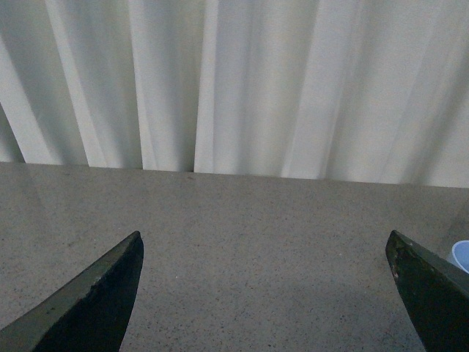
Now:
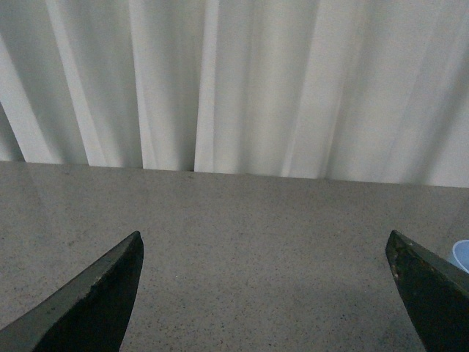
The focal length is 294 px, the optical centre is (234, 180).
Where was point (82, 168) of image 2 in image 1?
[82, 169]
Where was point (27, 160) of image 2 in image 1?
[27, 161]
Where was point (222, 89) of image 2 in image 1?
[221, 89]
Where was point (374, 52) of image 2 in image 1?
[373, 52]
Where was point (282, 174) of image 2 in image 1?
[282, 174]
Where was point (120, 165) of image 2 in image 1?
[120, 166]
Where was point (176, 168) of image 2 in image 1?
[176, 169]
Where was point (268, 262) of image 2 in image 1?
[268, 263]
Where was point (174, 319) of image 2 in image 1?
[174, 320]
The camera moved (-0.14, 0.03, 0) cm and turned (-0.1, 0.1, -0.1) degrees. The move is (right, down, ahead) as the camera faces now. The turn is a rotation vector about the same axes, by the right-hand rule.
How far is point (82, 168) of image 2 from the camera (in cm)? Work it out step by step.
In image 1: (82, 169)
Lens distortion: small
With the camera's turn undone = (82, 169) rotated by (0.1, -0.1, 0.1) degrees = (81, 168)
Shift in x = 81 − 82 = -1 px, too small to triangulate
Depth ≈ 68.7 cm
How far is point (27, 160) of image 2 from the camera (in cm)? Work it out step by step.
In image 1: (27, 161)
Lens distortion: small
With the camera's turn undone = (27, 161) rotated by (0.1, -0.1, 0.1) degrees = (26, 160)
Shift in x = 26 − 27 = -1 px, too small to triangulate
Depth ≈ 69.8 cm
